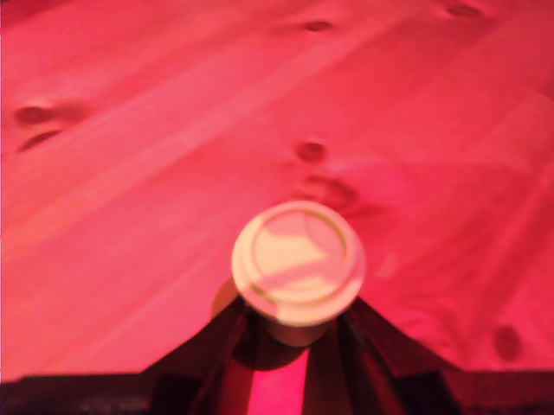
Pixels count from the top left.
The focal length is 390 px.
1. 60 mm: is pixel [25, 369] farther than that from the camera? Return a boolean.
true
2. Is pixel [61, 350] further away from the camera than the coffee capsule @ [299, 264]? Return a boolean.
true
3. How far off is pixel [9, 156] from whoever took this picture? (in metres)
0.169 m
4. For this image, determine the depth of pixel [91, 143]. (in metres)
0.176 m
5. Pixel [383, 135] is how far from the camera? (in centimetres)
19.5 cm
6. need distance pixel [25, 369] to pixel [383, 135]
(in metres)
0.173 m
